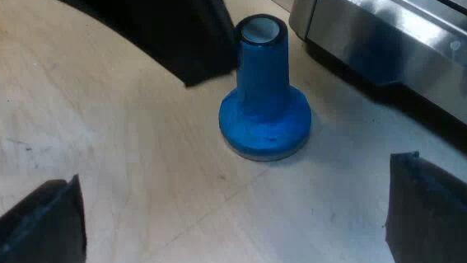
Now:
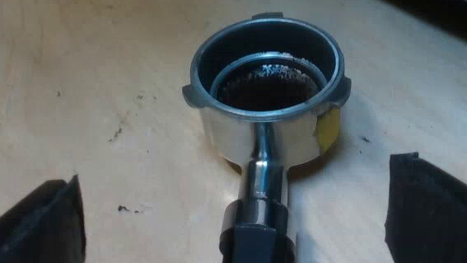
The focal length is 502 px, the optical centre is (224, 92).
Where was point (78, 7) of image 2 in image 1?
[187, 173]
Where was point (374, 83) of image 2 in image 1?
out of view
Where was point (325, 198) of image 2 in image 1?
out of view
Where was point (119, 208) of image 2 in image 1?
out of view
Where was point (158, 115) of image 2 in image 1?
out of view
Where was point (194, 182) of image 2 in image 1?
out of view
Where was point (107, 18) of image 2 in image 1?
[219, 193]
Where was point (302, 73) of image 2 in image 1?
out of view
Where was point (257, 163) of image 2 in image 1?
out of view
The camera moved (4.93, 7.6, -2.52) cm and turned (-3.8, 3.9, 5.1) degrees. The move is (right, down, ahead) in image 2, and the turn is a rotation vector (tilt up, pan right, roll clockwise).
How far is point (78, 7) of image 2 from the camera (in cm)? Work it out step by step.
Match in image 1: (187, 173)
Lens distortion: small
With the camera's turn undone = (187, 173) rotated by (3.8, -3.9, -5.1) degrees = (159, 144)
Parallax in y = 144 - 7 = 137 px
Pixels from centre = 144 - 92 = 52 px
Depth = (focal length * move down - pixels from centre * move ahead) / parallax = (502 * 7.6 - 52 * (-2.52)) / 137 = (3815.2 - (-131.04)) / 137 = 3946.24 / 137 = 28.8 cm
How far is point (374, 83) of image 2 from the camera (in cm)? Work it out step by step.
Match in image 1: out of view, so can't triangulate
Depth by eye ~ 23.6 cm
